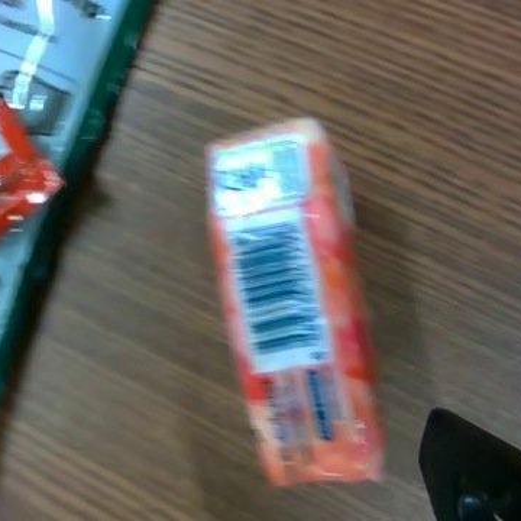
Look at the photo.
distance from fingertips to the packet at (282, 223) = 0.045m.
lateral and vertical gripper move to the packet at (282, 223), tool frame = Right 0.016m / up 0.040m.
